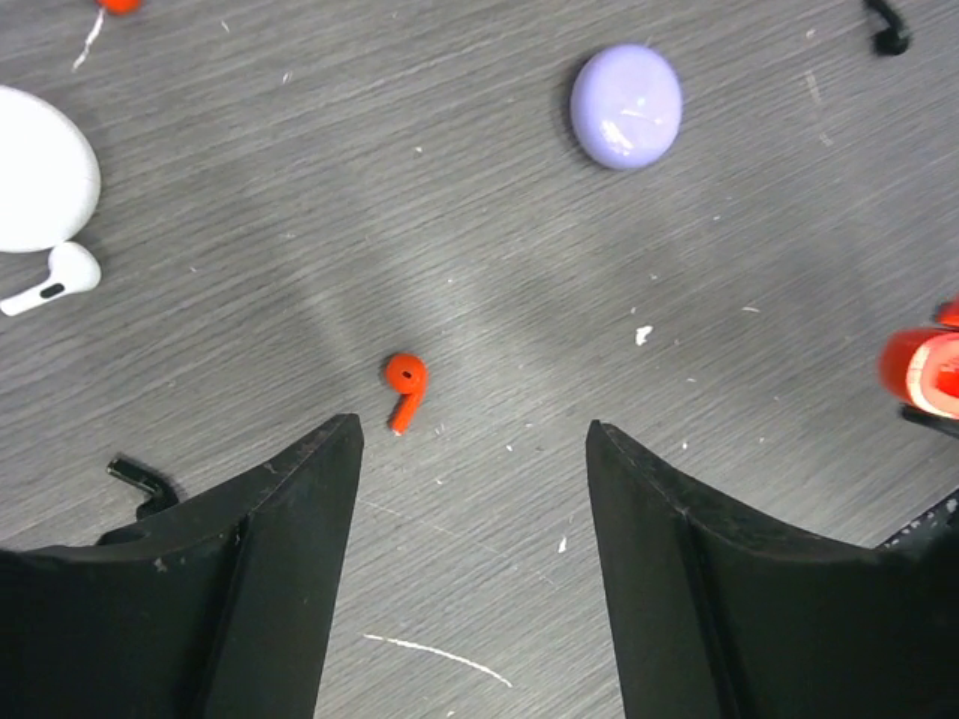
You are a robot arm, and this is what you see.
If this photo were rotated 180 degrees, would the black earbud at <890, 41> end up left of centre? Answer: yes
If fog creeps into the image from the bottom edge, which of the black earbud at <890, 41> or the white earbud at <75, 268> is swallowed first? Answer: the white earbud
Would a block dropped immediately to the image-right of the white earbud at <75, 268> crowd the space between the white earbud at <75, 268> and the black earbud at <890, 41>? Answer: yes
Would a small move of the gripper to the camera's left take it farther from the white earbud at <75, 268>? Answer: no
